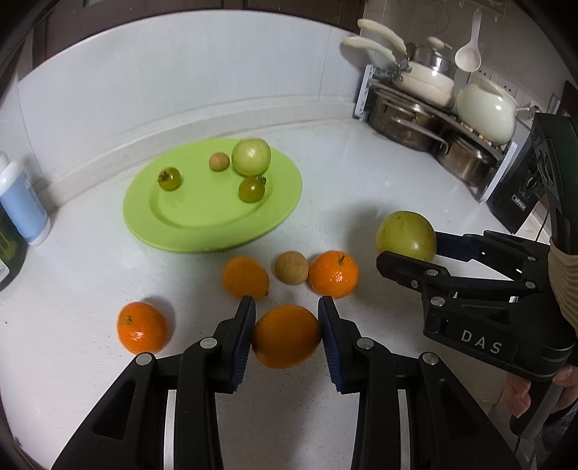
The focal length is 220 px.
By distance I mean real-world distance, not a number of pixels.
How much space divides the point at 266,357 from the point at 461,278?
4.16 inches

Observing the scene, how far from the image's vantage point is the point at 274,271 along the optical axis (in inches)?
7.78

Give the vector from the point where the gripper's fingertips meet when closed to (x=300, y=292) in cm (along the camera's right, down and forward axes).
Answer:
(1.2, 0.5, 5.7)

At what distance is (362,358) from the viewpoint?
7.1cm

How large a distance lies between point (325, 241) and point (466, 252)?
13.9cm

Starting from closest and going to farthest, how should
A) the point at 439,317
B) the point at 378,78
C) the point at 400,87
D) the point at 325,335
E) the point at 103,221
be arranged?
the point at 439,317 → the point at 325,335 → the point at 103,221 → the point at 400,87 → the point at 378,78

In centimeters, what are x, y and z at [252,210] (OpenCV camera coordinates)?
(-3.6, -3.8, 23.5)

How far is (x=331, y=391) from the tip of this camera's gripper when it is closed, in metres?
0.080

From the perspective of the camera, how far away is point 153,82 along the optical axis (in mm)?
226

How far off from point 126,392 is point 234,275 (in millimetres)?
117

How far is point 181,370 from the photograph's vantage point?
0.200ft

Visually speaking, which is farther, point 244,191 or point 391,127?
point 391,127

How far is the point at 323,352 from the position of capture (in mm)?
156

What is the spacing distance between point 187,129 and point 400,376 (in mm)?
409

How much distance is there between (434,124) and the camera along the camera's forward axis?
38.5 centimetres

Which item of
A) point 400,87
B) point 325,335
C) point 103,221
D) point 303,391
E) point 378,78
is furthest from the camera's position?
point 378,78

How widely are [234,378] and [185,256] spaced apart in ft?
0.510

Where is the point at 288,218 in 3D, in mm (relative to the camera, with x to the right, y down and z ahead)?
(3, -29, 242)

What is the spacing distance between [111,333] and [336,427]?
0.649ft

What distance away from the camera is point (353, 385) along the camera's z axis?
0.212 feet

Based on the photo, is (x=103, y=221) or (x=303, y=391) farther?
(x=103, y=221)

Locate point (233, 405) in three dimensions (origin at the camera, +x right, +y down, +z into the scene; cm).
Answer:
(-3.7, 11.2, 12.3)

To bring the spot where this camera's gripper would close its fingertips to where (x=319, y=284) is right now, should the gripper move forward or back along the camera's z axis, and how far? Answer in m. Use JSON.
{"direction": "forward", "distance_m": 0.039}

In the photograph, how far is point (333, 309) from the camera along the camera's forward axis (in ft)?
0.340

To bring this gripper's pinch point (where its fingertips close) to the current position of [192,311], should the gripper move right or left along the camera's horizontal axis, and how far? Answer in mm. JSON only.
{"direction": "left", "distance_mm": 77}

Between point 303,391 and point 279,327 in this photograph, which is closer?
point 279,327

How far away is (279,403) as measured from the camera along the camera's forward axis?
0.128 m
